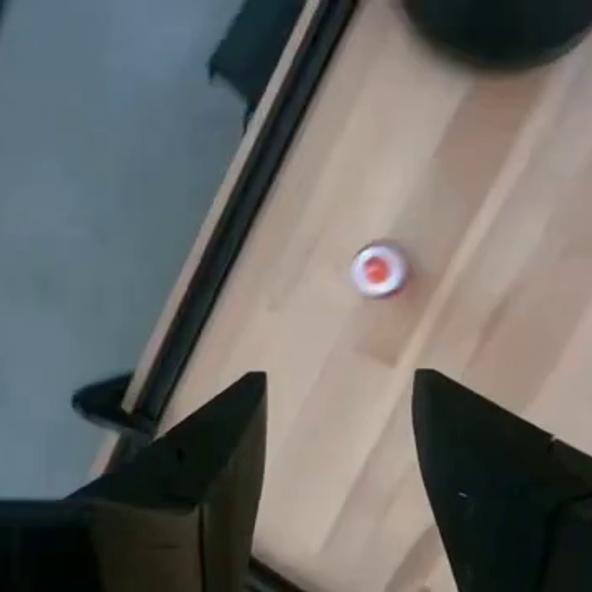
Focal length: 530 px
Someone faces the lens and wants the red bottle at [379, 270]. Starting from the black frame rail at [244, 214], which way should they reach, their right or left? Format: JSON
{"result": "left"}
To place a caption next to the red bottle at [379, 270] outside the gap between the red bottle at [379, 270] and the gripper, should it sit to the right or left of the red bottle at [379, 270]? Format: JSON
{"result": "right"}
